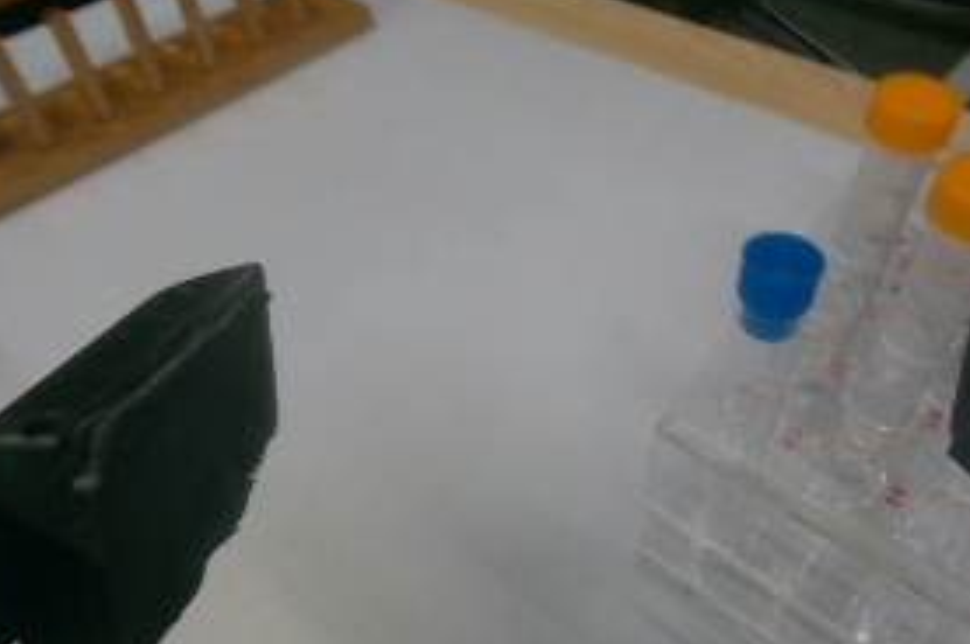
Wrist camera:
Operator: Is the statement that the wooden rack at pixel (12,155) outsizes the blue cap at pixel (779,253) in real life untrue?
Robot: no
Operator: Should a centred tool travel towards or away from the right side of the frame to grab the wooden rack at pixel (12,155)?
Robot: away from
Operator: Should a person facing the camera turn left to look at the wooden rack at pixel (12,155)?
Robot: no
